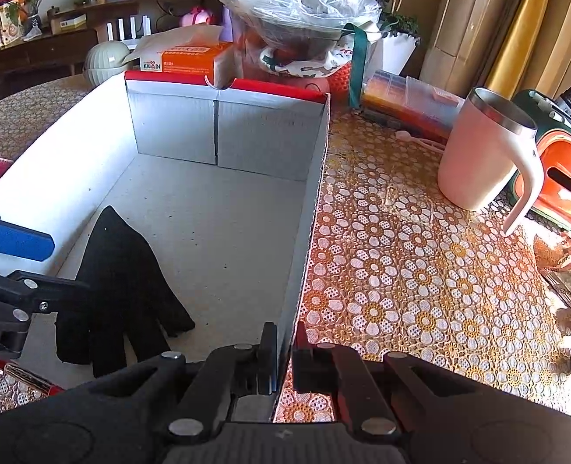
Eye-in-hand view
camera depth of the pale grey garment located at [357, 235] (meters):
can't see any pale grey garment
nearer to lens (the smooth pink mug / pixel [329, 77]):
smooth pink mug
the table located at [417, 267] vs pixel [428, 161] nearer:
table located at [417, 267]
